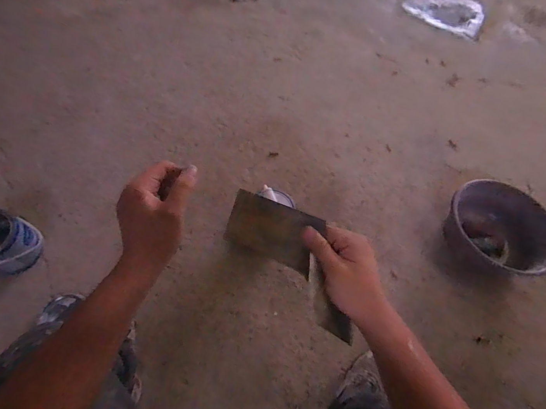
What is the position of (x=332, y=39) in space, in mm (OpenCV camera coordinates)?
(319, -909, 1712)

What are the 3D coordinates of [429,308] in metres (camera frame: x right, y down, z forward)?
(0.509, 0.340, 1.036)

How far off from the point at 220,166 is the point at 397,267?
748mm

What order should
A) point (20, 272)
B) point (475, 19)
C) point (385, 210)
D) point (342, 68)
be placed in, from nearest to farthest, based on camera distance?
point (20, 272), point (385, 210), point (342, 68), point (475, 19)

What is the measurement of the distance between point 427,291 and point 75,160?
4.651 feet

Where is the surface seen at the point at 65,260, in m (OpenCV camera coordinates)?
(-0.727, 0.197, 1.025)

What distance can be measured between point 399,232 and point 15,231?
4.127 feet

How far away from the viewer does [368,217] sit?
1.194 meters

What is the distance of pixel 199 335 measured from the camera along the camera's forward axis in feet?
3.030

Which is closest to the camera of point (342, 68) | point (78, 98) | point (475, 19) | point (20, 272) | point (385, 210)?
point (20, 272)

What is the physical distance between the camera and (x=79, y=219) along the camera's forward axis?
3.355 ft

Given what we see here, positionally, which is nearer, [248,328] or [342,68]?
[248,328]

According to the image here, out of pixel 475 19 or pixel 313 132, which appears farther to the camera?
pixel 475 19

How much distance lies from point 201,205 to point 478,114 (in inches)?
53.24

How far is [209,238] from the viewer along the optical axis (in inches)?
41.69

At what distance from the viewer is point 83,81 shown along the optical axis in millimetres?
1395

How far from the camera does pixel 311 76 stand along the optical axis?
1508 millimetres

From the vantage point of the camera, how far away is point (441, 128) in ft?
4.791

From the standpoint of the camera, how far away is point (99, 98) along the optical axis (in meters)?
1.347

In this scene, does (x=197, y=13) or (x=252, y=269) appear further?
(x=197, y=13)

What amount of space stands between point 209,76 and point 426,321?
1.355m

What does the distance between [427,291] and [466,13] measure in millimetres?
1894

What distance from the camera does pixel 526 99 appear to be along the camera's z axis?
1571 mm
